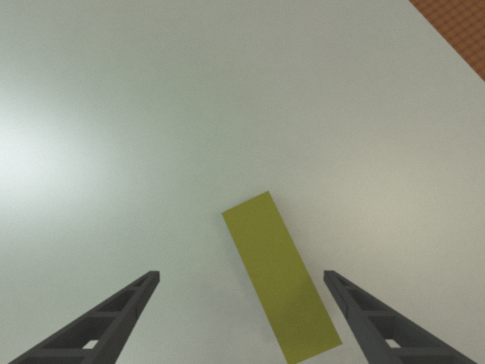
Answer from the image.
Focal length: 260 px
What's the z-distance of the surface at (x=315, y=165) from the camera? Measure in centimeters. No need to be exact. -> 20 cm
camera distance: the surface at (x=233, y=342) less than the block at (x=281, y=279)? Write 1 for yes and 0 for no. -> 0
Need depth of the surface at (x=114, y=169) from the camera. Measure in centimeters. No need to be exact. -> 22 cm
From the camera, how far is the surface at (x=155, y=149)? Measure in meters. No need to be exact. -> 0.22 m
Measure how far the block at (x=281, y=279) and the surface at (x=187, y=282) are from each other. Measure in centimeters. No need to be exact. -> 8 cm
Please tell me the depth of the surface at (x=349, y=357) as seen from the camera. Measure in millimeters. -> 178 mm
